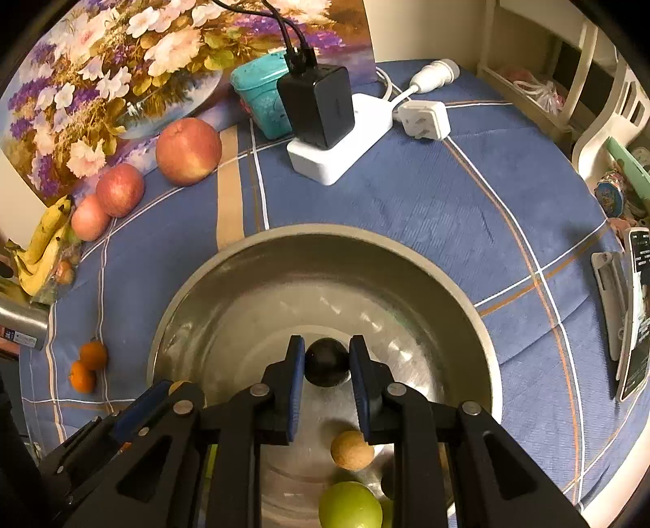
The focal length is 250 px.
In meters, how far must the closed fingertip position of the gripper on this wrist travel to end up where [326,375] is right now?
0.018

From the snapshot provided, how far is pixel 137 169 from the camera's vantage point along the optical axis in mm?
244

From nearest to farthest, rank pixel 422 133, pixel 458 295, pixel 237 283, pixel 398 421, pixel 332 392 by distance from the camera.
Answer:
pixel 398 421 < pixel 458 295 < pixel 332 392 < pixel 237 283 < pixel 422 133

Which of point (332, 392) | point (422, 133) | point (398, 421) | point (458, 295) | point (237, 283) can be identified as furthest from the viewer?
point (422, 133)

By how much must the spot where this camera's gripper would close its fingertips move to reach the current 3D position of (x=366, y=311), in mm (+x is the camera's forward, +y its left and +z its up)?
(35, -27, 15)

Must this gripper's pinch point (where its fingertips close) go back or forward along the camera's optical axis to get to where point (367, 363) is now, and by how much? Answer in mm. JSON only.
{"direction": "back", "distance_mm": 34}

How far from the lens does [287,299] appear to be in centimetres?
17.6

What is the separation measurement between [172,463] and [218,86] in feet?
1.160

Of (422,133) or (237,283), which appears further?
(422,133)

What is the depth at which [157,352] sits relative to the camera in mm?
147

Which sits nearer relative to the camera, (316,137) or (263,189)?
(316,137)

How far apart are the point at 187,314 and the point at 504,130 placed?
1.269 ft

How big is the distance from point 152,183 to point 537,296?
0.451 m

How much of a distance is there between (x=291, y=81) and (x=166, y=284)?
0.200 metres

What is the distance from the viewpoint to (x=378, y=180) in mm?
202

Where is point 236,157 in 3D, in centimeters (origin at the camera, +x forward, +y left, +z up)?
(24.2, 9.8, 13.5)

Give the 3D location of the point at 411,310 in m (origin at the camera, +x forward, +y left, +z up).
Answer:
(0.152, -0.056, -0.020)

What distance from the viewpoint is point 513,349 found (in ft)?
0.445

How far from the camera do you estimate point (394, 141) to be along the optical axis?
21.8 centimetres

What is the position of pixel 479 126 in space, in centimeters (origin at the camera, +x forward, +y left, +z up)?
(21.2, -18.6, 18.2)

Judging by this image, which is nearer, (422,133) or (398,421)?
(398,421)

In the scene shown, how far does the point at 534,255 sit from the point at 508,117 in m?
0.222

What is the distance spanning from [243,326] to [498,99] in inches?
17.75

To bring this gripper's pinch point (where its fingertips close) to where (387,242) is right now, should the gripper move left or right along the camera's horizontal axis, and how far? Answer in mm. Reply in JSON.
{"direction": "right", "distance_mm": 37}

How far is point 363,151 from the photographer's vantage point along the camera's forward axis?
21.4cm

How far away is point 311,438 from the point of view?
0.467 feet

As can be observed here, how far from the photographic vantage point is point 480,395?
0.111 m
